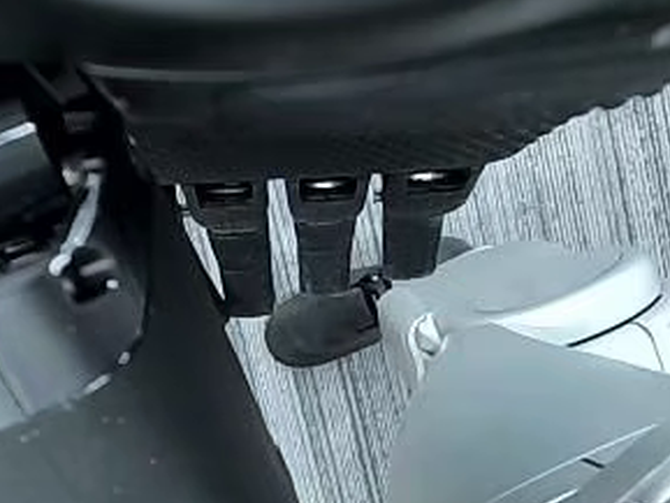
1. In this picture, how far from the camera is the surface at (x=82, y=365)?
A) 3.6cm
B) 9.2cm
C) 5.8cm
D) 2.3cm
C
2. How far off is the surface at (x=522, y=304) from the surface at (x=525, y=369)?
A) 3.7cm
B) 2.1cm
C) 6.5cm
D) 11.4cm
D
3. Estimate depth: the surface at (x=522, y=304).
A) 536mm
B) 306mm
B
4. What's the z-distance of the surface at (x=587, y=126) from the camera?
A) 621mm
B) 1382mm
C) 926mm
A
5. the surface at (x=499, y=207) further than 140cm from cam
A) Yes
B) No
B
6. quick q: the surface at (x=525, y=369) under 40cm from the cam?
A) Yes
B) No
A
